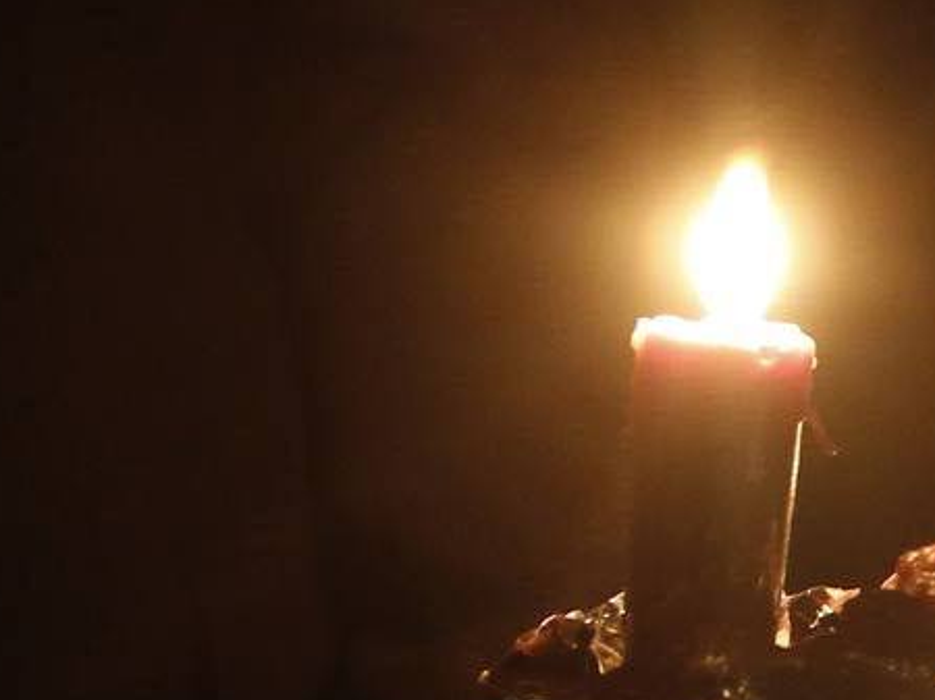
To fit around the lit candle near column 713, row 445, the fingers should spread 1.2 inches.
